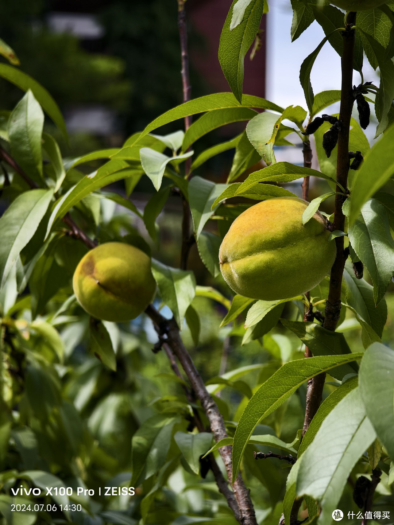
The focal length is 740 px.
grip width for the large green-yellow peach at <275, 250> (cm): 6.0
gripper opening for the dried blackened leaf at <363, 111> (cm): 0.7
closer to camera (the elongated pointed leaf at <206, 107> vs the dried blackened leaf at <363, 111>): dried blackened leaf
